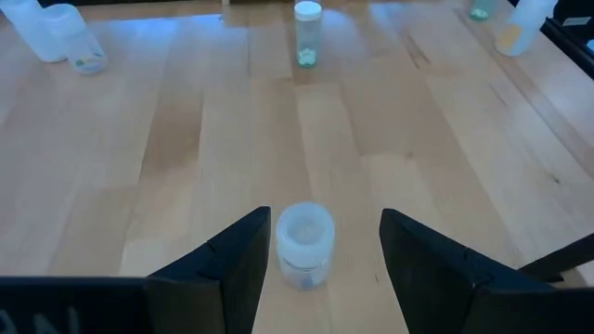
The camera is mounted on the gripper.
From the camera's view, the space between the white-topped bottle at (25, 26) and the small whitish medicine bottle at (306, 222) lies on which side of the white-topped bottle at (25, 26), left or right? Right
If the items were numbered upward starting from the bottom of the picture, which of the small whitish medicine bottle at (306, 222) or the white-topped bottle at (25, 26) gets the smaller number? The small whitish medicine bottle
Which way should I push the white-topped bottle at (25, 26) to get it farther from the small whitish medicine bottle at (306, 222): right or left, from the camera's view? Left
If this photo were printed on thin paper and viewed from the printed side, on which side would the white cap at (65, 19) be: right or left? Left
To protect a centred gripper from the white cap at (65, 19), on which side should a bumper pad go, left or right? Left
